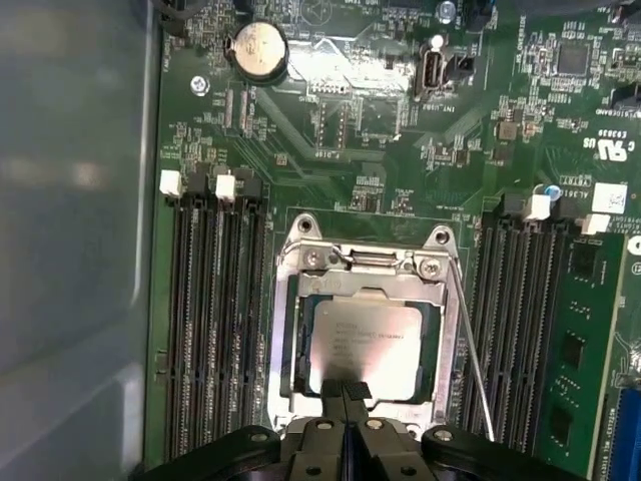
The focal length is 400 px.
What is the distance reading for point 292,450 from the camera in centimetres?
10.7

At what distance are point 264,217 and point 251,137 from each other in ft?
0.109

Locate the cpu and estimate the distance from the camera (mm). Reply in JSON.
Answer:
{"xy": [366, 342], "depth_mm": 161}

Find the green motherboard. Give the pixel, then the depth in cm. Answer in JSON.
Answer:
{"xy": [381, 150], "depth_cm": 16.3}

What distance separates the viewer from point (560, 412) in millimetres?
154

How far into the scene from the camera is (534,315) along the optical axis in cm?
16.4

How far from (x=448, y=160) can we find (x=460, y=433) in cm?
10.4

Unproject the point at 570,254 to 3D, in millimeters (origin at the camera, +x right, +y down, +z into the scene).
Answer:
(100, 3, 156)

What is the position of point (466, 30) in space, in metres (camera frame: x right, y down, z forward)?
(0.059, -0.087, 0.158)

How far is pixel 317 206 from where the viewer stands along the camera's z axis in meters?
0.165

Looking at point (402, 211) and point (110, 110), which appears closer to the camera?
point (110, 110)

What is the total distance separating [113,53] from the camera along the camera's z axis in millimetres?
131

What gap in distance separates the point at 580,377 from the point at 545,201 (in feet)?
0.217

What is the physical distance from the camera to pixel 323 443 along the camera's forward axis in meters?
0.100

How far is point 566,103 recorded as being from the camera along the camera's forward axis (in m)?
0.160

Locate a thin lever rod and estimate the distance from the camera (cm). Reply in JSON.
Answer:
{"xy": [471, 342], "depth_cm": 16.7}

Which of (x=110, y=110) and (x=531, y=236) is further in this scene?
(x=531, y=236)

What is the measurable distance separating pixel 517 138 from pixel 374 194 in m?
0.063

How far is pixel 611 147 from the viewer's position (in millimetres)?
161
